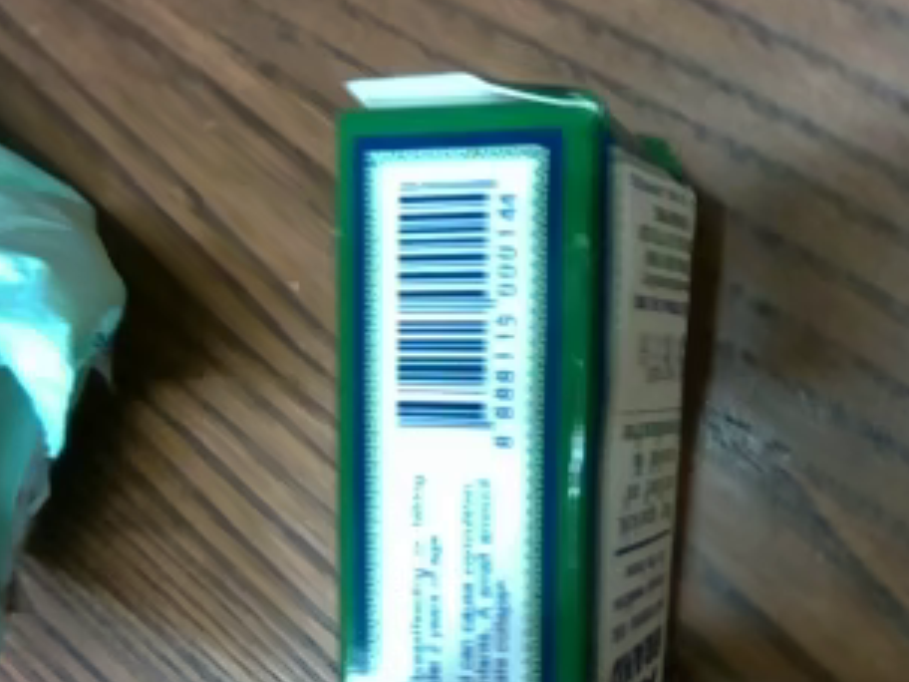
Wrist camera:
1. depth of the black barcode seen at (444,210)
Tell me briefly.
From the lens, the black barcode seen at (444,210) is about 3.6 in away.
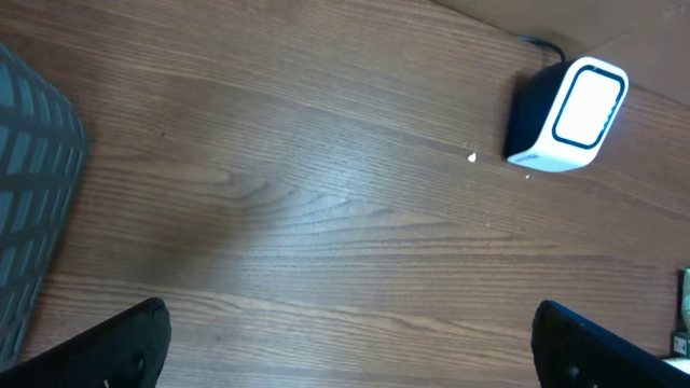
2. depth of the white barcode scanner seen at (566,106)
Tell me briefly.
From the lens, the white barcode scanner seen at (566,106) is about 15.1 in away.
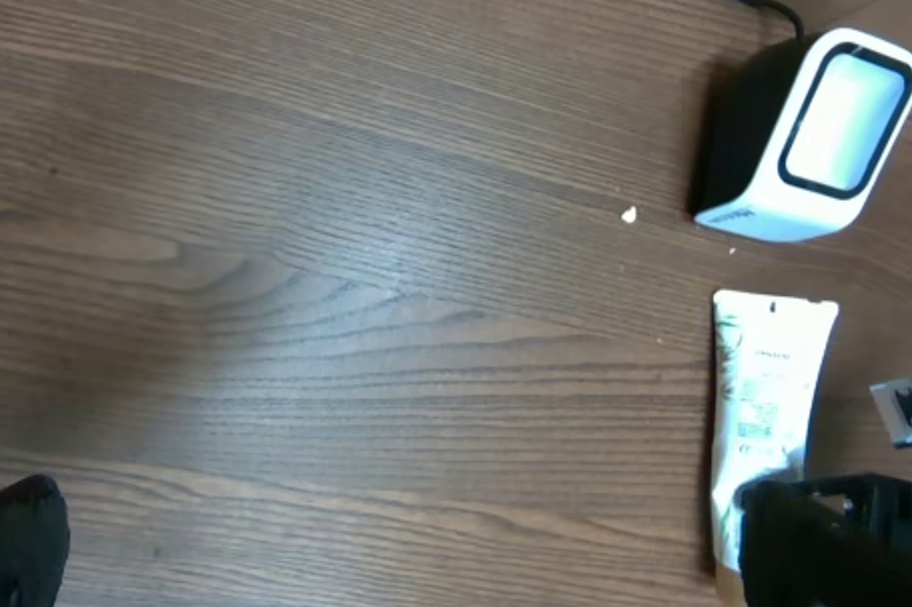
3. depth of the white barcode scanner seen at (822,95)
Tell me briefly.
From the lens, the white barcode scanner seen at (822,95) is about 14.9 in away.
